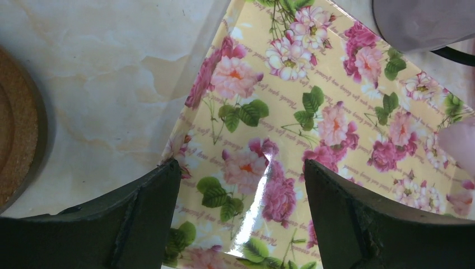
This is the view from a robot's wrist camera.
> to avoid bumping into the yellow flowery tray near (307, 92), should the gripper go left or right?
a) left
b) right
a
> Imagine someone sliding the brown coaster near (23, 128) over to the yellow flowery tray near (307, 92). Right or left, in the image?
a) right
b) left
a
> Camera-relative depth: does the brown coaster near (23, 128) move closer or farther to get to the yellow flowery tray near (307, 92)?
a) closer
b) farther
b
